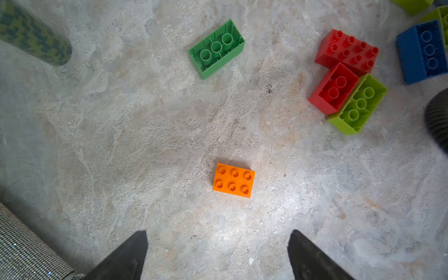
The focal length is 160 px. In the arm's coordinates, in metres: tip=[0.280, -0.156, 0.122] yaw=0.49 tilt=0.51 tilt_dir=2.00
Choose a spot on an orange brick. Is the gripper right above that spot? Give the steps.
Orange brick: at (234, 179)
Where the gripper would land: (215, 191)
Offset right in the picture ≈ 0.023 m
Offset up in the picture ≈ 0.017 m
Picture right, in the arm's axes = (cos(yaw), sin(yaw)) = (cos(0.49), sin(0.49)) = (0.882, 0.471)
Picture up, in the arm's axes = (-sin(yaw), cos(yaw)) = (-0.471, 0.882)
Move = offset right × picture right + offset up × picture up = 0.023 × (0.882, 0.471) + 0.017 × (-0.471, 0.882) = (0.012, 0.026) m
Goal = tip + move = (0.280, -0.156) + (0.012, 0.026) = (0.292, -0.130) m
Distance to move = √(0.012² + 0.026²) = 0.029 m
Lined up (within 0.02 m)? 0.029 ≥ 0.02, so no
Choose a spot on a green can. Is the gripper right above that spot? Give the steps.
Green can: at (38, 47)
Where the gripper would land: (215, 191)
Offset right in the picture ≈ -0.194 m
Offset up in the picture ≈ 0.157 m
Picture right, in the arm's axes = (cos(yaw), sin(yaw)) = (cos(0.49), sin(0.49)) = (0.882, 0.471)
Picture up, in the arm's axes = (-sin(yaw), cos(yaw)) = (-0.471, 0.882)
Move = offset right × picture right + offset up × picture up = -0.194 × (0.882, 0.471) + 0.157 × (-0.471, 0.882) = (-0.245, 0.047) m
Goal = tip + move = (0.280, -0.156) + (-0.245, 0.047) = (0.035, -0.109) m
Distance to move = √((-0.245)² + 0.047²) = 0.249 m
Lined up (within 0.02 m)? 0.249 ≥ 0.02, so no
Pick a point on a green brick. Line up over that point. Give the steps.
Green brick: at (215, 50)
Where the gripper would land: (215, 191)
Offset right in the picture ≈ 0.001 m
Offset up in the picture ≈ 0.166 m
Picture right, in the arm's axes = (cos(yaw), sin(yaw)) = (cos(0.49), sin(0.49)) = (0.882, 0.471)
Picture up, in the arm's axes = (-sin(yaw), cos(yaw)) = (-0.471, 0.882)
Move = offset right × picture right + offset up × picture up = 0.001 × (0.882, 0.471) + 0.166 × (-0.471, 0.882) = (-0.077, 0.147) m
Goal = tip + move = (0.280, -0.156) + (-0.077, 0.147) = (0.203, -0.009) m
Distance to move = √((-0.077)² + 0.147²) = 0.166 m
Lined up before the move (within 0.02 m)? 0.166 ≥ 0.02, so no
